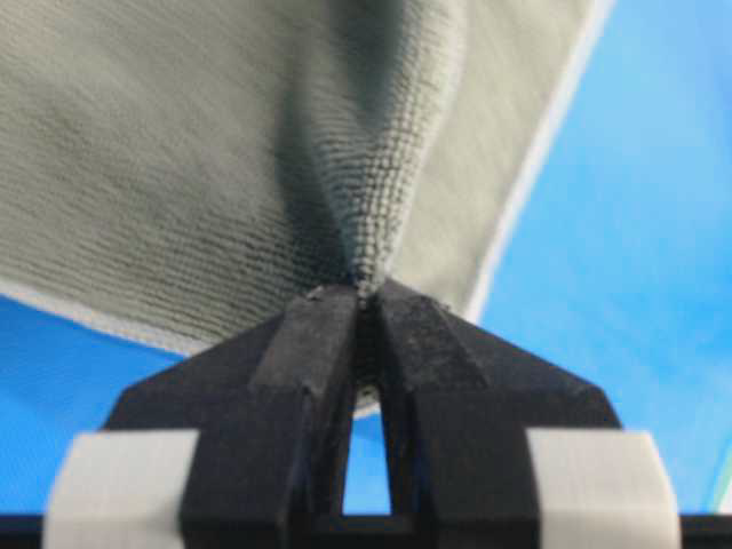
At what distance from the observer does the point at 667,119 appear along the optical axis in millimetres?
333

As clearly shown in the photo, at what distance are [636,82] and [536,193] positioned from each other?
77 millimetres

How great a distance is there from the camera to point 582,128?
0.31 meters

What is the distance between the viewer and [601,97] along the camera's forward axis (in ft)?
1.02

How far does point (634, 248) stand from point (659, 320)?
0.119ft

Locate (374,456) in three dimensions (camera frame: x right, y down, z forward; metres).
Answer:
(0.008, 0.067, 0.262)

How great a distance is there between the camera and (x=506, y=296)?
291mm

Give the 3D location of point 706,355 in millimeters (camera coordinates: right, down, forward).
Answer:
(169, 41, 347)

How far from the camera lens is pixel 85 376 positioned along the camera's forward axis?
21.1 centimetres

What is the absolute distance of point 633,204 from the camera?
325 millimetres

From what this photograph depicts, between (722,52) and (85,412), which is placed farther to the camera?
(722,52)

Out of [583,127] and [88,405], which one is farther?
[583,127]

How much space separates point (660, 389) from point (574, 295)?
6.8 centimetres

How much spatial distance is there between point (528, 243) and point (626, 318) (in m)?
0.06

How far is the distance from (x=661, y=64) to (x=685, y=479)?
0.635ft

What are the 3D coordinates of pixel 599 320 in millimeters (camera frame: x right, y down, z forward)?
(107, 22, 315)

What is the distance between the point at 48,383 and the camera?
20.7 cm

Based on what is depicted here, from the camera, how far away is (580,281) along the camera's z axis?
0.31 m

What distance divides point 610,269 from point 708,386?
0.281 feet

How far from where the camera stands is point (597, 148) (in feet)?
1.03
